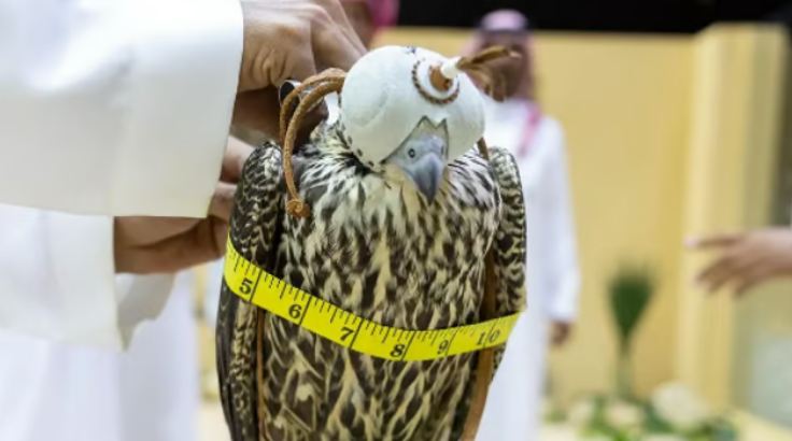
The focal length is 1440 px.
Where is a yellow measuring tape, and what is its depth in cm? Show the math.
Location: (355, 325)
Edge pixels: (226, 282), (504, 342)
Size in pixels = √((504 − 226)² + (342 − 282)²) = 284 px
Real size ≈ 14.0 cm
Distance from the camera = focal length × real size / size in pixels = 1440 × 14.0 / 284 = 71.0 cm
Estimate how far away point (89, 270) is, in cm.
87.6
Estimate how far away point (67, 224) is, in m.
0.895
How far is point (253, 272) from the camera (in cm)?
71.0
